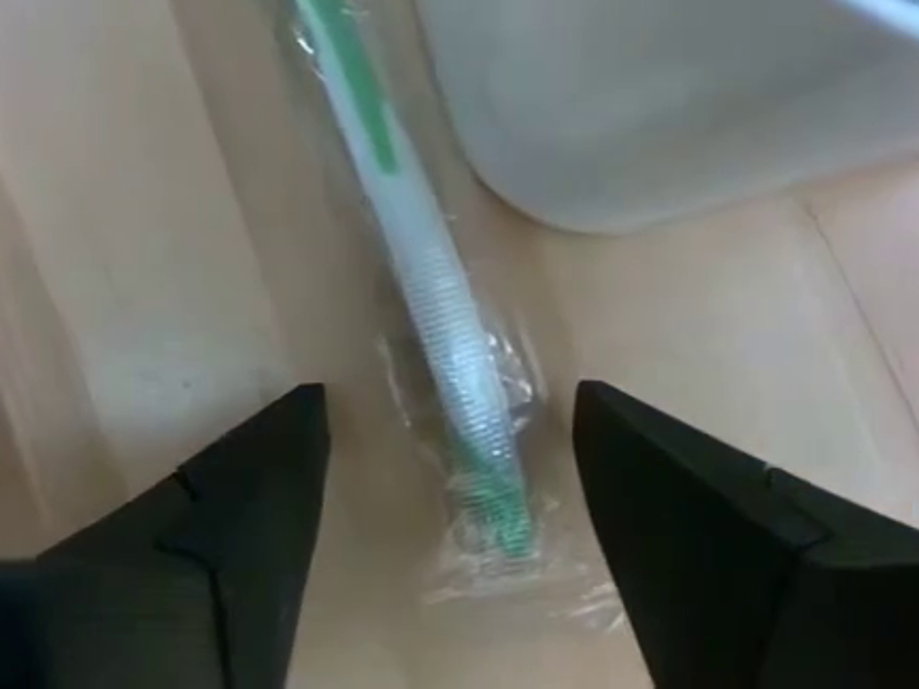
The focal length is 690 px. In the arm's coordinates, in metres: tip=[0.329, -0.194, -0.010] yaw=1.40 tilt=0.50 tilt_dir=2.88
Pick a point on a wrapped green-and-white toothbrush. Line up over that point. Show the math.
Wrapped green-and-white toothbrush: pixel (424, 286)
Spot straight below the gripper: (465, 418)
Error right in the picture ≈ -0.007 m
Error up in the picture ≈ 0.019 m
Picture right, in the arm's axes = (cos(yaw), sin(yaw)) = (cos(1.40), sin(1.40)) = (0.170, 0.985)
Picture up, in the arm's axes = (-sin(yaw), cos(yaw)) = (-0.985, 0.170)
Move = error right × picture right + error up × picture up = -0.007 × (0.170, 0.985) + 0.019 × (-0.985, 0.170) = (-0.020, -0.004) m
Target = tip + move = (0.329, -0.194) + (-0.020, -0.004) = (0.309, -0.198) m
Distance to move = √((-0.020)² + (-0.004)²) = 0.02040 m
Lined up already (within 0.02 m)? 0.02040 ≥ 0.02, so no
